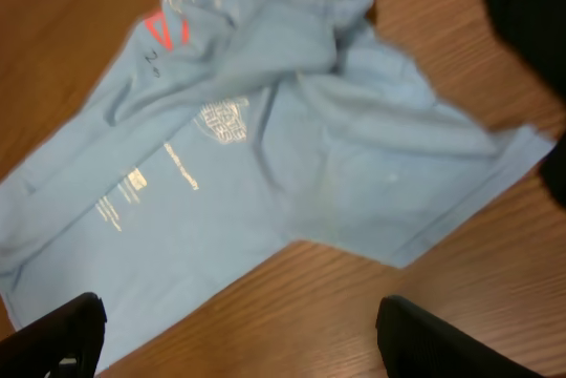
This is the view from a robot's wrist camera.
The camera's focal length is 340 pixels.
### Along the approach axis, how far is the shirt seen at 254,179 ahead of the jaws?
Around 25.8cm.

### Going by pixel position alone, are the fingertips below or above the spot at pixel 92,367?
Above.

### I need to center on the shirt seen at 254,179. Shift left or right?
Right.

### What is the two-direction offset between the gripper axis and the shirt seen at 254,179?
1.3cm to the right / 7.0cm down.

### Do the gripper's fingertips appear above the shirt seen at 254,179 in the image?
No.

